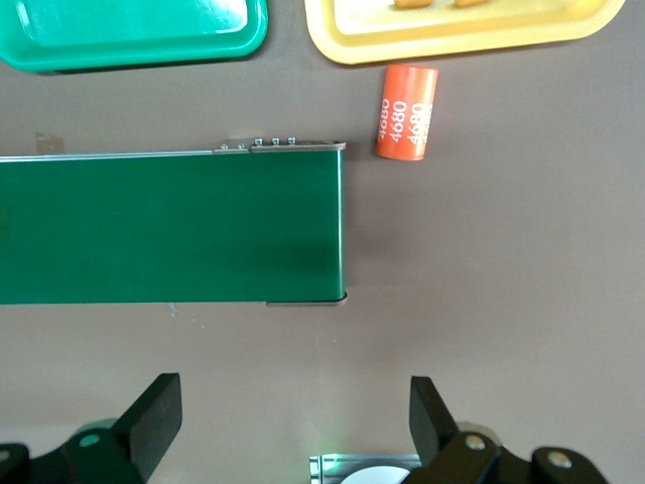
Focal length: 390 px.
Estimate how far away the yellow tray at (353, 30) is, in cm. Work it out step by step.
Physical size ≈ 24.3 cm
Edge pixels: (309, 31), (595, 31)
Size in the image = 595 − 309 = 286 px
Depth = focal length × physical size / size in the image = 390 × 24.3 / 286 = 33.1 cm
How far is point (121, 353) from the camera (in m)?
0.52
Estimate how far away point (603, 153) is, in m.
0.40
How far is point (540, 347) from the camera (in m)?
0.50
